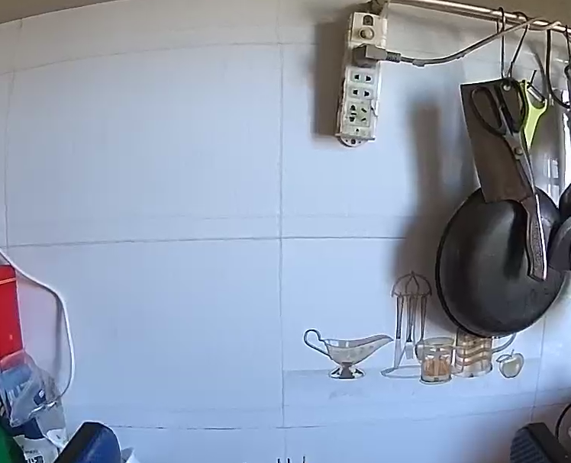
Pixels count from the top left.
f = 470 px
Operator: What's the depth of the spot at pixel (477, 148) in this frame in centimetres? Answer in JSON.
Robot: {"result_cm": 61.2}
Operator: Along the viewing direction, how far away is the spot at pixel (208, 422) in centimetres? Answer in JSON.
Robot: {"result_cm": 67.5}
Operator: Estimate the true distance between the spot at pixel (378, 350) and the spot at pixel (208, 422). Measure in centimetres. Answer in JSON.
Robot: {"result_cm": 28.6}
